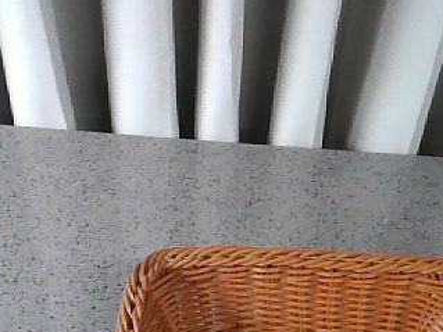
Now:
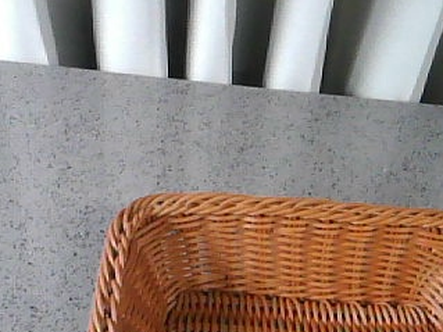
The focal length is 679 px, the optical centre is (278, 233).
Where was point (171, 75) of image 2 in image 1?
[181, 136]
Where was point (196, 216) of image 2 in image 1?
[207, 268]
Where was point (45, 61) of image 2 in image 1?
[63, 126]
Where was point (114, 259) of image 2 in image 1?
[132, 310]
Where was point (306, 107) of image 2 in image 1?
[309, 162]
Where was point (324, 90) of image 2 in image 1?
[326, 146]
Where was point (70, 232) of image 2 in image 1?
[89, 286]
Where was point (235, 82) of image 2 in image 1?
[242, 140]
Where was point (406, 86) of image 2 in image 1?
[403, 140]
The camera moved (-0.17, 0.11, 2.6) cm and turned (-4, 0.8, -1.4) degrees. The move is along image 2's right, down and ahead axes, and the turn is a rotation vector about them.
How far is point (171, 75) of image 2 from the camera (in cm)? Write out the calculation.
In image 1: (181, 136)
Lens distortion: small
Without the rotation = (181, 136) rotated by (4, -0.8, 1.4) degrees = (173, 84)
Shift in y = 84 − 75 = 9 px, too small to triangulate
Estimated depth ≈ 61.8 cm
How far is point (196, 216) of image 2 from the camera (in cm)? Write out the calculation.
In image 1: (207, 268)
Lens distortion: small
Without the rotation = (207, 268) rotated by (4, -0.8, 1.4) degrees = (197, 219)
Shift in y = 219 − 216 = 3 px, too small to triangulate
Estimated depth ≈ 41.1 cm
